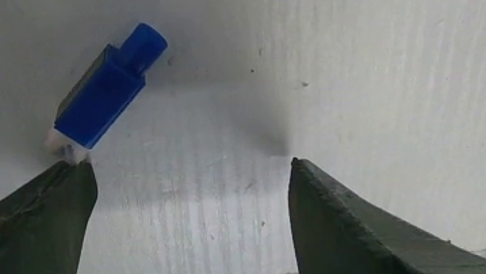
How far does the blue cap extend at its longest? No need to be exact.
3 centimeters
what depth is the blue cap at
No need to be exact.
13 centimeters
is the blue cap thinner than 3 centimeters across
yes
